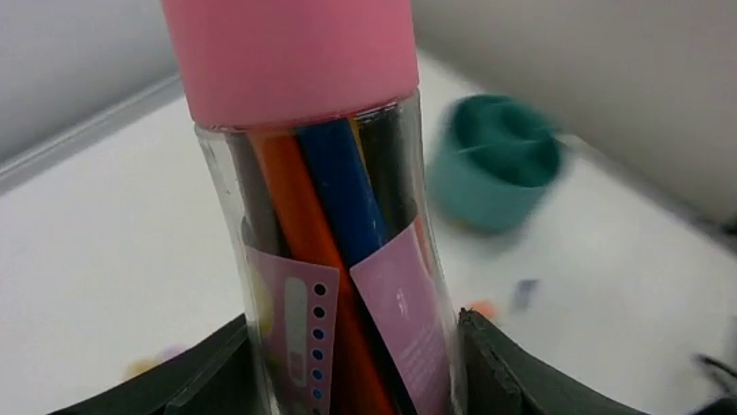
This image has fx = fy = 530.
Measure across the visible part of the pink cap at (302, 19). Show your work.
Real size ≈ 4.0 cm
Edges: (170, 34), (410, 7)
Size in the image = √((410 − 170)² + (34 − 7)²) = 242 px
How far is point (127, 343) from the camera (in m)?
0.468
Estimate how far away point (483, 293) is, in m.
0.586
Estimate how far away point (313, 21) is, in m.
0.079
